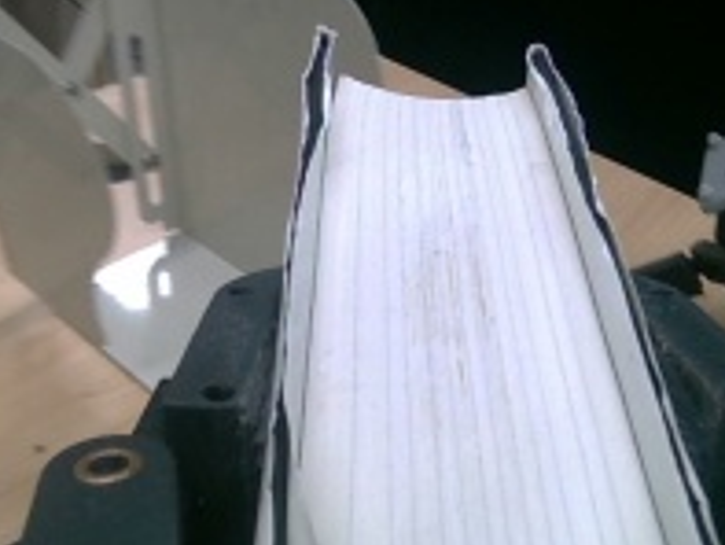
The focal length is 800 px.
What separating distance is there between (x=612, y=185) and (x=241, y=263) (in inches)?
10.08

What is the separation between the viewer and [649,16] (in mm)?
993

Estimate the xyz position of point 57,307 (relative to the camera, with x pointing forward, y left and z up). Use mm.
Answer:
(351, 135, -16)

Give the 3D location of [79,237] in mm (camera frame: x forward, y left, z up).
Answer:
(306, 109, 13)

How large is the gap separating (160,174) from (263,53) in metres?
0.115

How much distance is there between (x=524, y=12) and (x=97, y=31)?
0.895 m

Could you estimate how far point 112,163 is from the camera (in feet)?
1.471

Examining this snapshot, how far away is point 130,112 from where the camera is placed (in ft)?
1.294

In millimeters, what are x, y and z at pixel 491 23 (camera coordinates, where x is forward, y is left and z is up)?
(1196, -192, 369)

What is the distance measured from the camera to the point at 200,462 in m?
0.076

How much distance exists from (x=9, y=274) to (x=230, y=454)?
372 mm

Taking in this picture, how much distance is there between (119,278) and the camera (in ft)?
1.344

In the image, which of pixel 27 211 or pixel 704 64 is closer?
pixel 27 211

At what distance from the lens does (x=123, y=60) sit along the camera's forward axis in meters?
0.373

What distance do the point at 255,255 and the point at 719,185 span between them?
0.216m

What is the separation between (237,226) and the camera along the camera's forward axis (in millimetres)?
405

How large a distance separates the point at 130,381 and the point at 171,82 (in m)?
0.144

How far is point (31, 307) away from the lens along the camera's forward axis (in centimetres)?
39.2

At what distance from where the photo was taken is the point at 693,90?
0.984 metres
